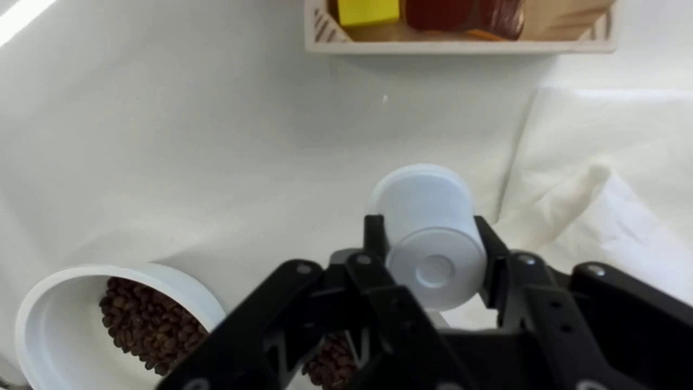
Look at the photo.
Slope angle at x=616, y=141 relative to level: 14°
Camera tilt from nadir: 21°
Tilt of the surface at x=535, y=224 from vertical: 41°
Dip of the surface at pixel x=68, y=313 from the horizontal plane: 77°
